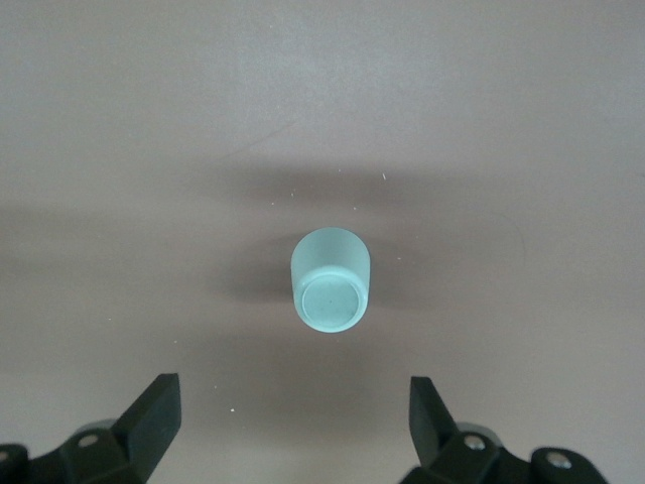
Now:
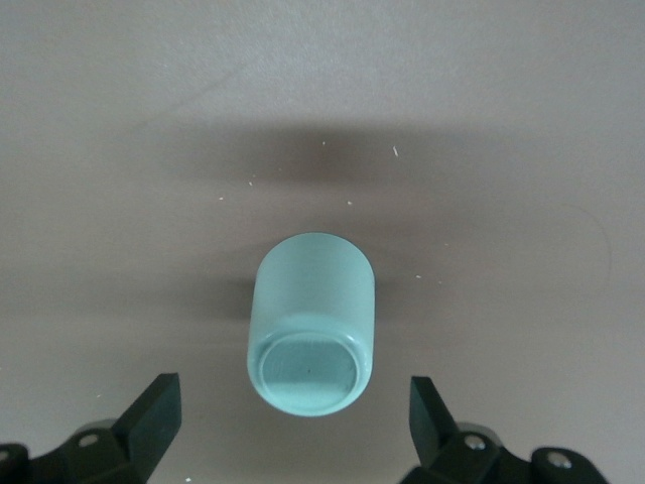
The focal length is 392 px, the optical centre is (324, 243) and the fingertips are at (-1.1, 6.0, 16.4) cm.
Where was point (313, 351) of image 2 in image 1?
[333, 289]
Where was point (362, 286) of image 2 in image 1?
[362, 258]
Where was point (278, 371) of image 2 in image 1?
[312, 301]
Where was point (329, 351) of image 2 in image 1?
[342, 289]
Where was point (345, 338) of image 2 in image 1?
[352, 281]
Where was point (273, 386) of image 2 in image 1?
[308, 311]
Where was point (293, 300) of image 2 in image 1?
[320, 261]
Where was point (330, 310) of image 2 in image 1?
[343, 265]
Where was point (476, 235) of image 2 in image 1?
[437, 231]
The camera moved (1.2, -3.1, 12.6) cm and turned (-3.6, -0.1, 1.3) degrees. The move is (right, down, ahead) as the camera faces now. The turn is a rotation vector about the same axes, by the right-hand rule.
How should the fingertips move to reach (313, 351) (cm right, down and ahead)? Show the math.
Match in image 1: (333, 289)
Lens distortion: small
With the camera's turn undone = (333, 289) rotated by (3.6, 0.1, -1.3) degrees = (334, 264)
Shift in y = 264 - 351 = -87 px
Pixels from centre = 264 - 243 = 21 px
Depth = (focal length · move down - pixels from centre · move ahead) / shift = (392 · (-3.1) - 21 · 12.6) / (-87) = (-1215.2 - 264.6) / (-87) = -1479.8 / (-87) = 17.0 cm
Right of the camera = (x - centre x) · depth / focal length = (313 - 324) · 17.0 / 392 = -0.5 cm
Down from the camera = (y - centre y) · depth / focal length = (351 - 243) · 17.0 / 392 = 4.7 cm
From the fingertips = (right, down, depth) - fingertips = (-0.5, 4.7, 17.0) - (-1.1, 6.0, 16.4) = (0.6, -1.3, 0.6) cm
Between the fingers? maybe
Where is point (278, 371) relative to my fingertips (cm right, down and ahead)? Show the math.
Match in image 1: (312, 301)
Lens distortion: small
With the camera's turn undone = (312, 301) rotated by (3.6, 0.1, -1.3) degrees = (314, 276)
Shift in y = 276 - 371 = -95 px
Pixels from centre = 276 - 243 = 33 px
Depth = (focal length · move down - pixels from centre · move ahead) / shift = (392 · (-3.1) - 33 · 12.6) / (-95) = (-1215.2 - 415.8) / (-95) = -1631 / (-95) = 17.2 cm
Right of the camera = (x - centre x) · depth / focal length = (278 - 324) · 17.2 / 392 = -2.0 cm
Down from the camera = (y - centre y) · depth / focal length = (371 - 243) · 17.2 / 392 = 5.6 cm
From the fingertips = (right, down, depth) - fingertips = (-2.0, 5.6, 17.2) - (-1.1, 6.0, 16.4) = (-0.9, -0.4, 0.8) cm
Between the fingers? maybe
